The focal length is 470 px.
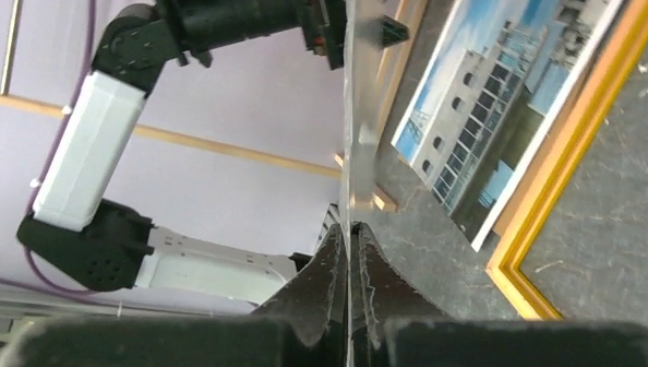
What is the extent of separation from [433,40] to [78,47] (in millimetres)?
559

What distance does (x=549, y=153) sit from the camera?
0.45 m

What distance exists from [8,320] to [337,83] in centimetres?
74.4

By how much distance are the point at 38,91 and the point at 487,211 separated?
27.79 inches

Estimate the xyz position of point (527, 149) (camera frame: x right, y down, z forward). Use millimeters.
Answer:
(212, -36, 476)

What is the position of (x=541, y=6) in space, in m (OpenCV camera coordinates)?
(0.240, -0.195, 0.499)

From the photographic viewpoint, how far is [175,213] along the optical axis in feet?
2.98

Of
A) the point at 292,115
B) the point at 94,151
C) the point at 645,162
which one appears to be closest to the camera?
the point at 645,162

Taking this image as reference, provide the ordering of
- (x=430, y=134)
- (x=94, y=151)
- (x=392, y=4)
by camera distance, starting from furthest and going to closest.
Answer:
(x=392, y=4)
(x=430, y=134)
(x=94, y=151)

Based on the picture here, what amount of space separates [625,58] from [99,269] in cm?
56.8

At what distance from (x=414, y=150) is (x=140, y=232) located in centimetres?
39.0

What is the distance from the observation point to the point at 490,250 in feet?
1.64

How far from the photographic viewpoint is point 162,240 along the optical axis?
1.926 feet

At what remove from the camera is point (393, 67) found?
79.1 centimetres

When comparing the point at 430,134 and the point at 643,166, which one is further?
the point at 430,134

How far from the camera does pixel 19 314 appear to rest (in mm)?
897

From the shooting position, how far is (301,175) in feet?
3.13

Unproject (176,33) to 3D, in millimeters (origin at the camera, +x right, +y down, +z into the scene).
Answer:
(-135, -138, 442)

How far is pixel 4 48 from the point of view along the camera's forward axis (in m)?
0.65

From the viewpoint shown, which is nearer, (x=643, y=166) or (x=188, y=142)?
(x=643, y=166)

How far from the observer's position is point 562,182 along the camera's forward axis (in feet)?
1.39

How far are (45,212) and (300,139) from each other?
1.639 feet

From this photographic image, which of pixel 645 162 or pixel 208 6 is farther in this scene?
pixel 208 6
